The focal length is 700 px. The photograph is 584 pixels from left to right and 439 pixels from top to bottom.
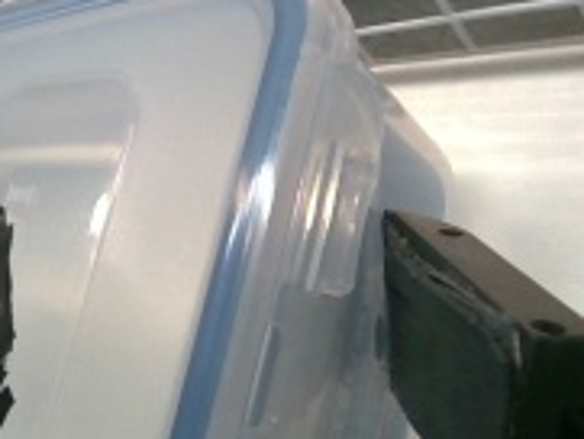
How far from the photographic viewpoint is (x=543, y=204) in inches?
13.63

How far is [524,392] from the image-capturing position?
0.274ft

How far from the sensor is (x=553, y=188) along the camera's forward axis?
348 millimetres

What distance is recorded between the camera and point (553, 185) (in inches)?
13.70
